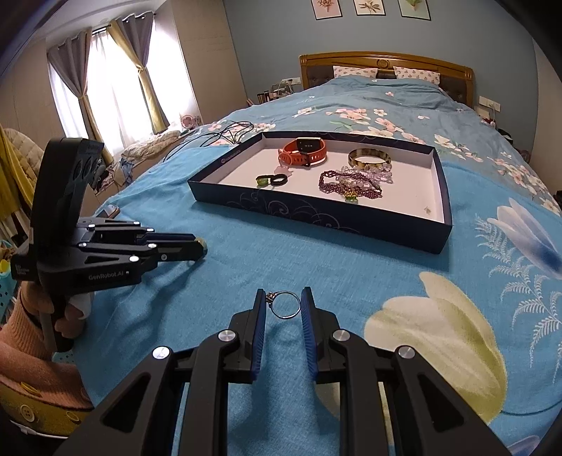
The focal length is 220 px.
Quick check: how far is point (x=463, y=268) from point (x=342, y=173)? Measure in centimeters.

Close to 17 cm.

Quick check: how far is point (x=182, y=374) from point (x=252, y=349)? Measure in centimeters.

Close to 3 cm.

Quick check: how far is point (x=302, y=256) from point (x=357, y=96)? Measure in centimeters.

Close to 124 cm.

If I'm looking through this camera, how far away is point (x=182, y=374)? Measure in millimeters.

63 mm, roughly.

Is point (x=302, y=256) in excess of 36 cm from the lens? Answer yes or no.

no

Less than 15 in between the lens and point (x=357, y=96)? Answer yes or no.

no

